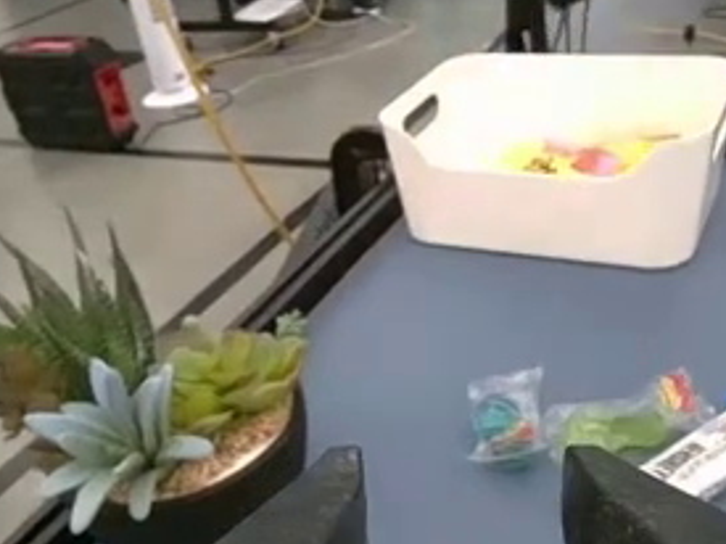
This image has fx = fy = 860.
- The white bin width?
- 7.3 in
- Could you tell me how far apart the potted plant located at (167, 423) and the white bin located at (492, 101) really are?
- 15.2 in
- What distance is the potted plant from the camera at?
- 11.4 in
